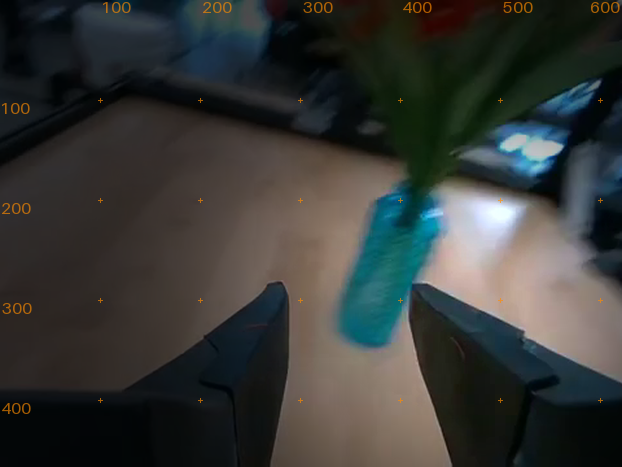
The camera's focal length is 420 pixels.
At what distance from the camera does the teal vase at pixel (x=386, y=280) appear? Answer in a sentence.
The scene depth at the teal vase at pixel (x=386, y=280) is 31.8 centimeters.
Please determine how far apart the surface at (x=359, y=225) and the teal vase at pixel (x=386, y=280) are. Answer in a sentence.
The real-world distance between the surface at (x=359, y=225) and the teal vase at pixel (x=386, y=280) is approximately 19.8 centimeters.
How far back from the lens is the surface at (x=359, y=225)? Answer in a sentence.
The camera sees the surface at (x=359, y=225) at a depth of 51.0 centimeters.
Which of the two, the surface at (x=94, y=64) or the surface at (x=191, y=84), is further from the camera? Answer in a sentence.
Between the surface at (x=191, y=84) and the surface at (x=94, y=64), the one that lies farther from the camera is the surface at (x=94, y=64).
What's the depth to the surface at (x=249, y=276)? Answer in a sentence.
The surface at (x=249, y=276) lies at roughly 38.7 centimeters from the camera.
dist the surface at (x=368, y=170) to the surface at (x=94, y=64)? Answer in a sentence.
distance from the surface at (x=368, y=170) to the surface at (x=94, y=64) is roughly 221.7 centimeters
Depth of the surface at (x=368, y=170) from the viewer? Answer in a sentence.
From the lens, the surface at (x=368, y=170) is about 65.6 centimeters away.
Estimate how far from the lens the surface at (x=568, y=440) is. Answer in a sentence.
The distance from the camera to the surface at (x=568, y=440) is 5.0 centimeters.
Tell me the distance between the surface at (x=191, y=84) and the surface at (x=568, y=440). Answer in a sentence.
Going straight from the surface at (x=191, y=84) to the surface at (x=568, y=440) covers 81.8 centimeters.
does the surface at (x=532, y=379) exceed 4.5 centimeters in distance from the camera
yep
